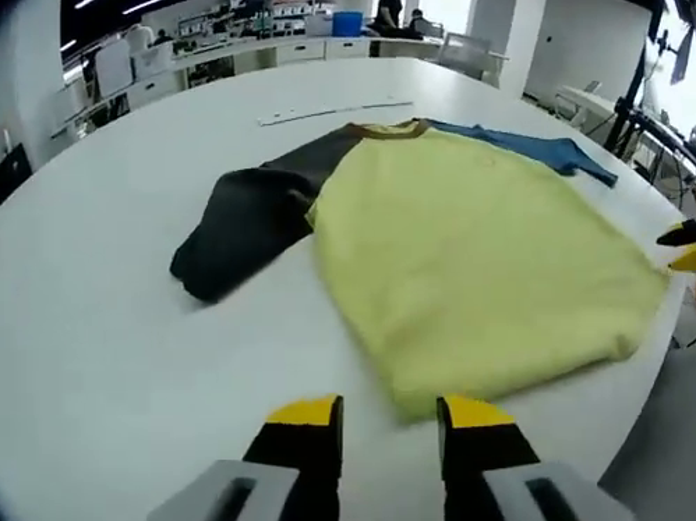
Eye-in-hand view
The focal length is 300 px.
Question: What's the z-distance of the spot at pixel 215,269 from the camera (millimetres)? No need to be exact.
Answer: 207

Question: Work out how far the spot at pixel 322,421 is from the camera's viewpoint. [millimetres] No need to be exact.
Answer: 91

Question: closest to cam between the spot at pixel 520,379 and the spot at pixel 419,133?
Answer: spot at pixel 520,379

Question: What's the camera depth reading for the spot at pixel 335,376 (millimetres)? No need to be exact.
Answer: 163

